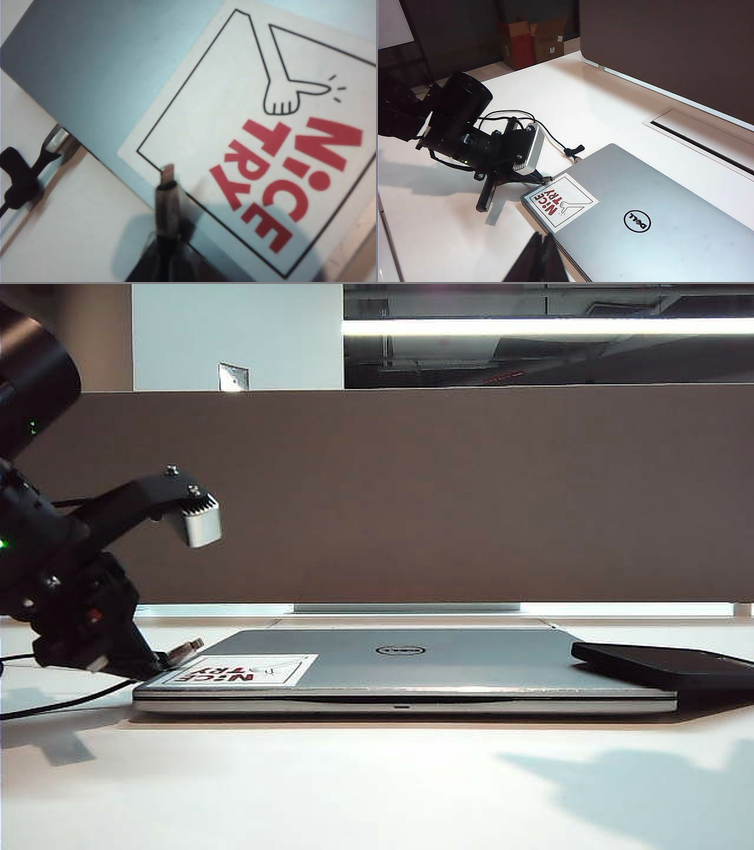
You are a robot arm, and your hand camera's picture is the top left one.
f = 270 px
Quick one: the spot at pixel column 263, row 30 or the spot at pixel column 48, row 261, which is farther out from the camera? spot at pixel column 48, row 261
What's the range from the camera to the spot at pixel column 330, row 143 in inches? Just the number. 3.6
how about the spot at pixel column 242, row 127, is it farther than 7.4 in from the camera No
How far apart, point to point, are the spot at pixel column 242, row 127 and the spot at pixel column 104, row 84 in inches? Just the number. 3.0
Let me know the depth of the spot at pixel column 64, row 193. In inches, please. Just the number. 6.1
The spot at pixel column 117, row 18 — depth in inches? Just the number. 5.7
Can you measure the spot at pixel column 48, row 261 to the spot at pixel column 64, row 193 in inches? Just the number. 1.5
